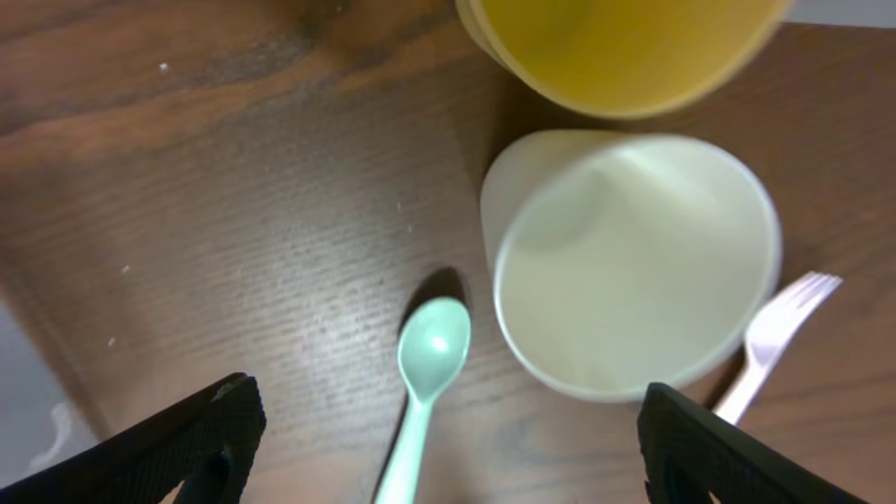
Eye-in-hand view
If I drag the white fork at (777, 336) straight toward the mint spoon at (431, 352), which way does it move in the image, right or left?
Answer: left
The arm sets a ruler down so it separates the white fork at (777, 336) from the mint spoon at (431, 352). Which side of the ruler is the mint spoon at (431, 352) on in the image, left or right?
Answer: left
